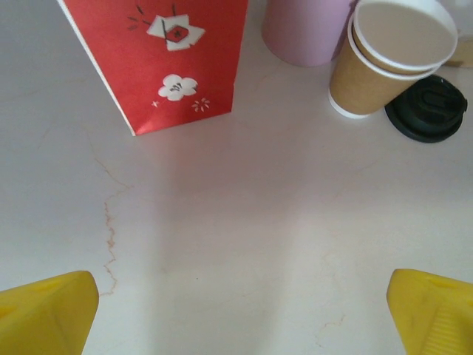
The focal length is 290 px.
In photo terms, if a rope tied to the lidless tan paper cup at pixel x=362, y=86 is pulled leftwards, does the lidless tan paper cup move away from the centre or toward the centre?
toward the centre
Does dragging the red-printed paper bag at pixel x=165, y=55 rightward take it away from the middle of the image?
no
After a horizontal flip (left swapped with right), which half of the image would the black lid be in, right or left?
left
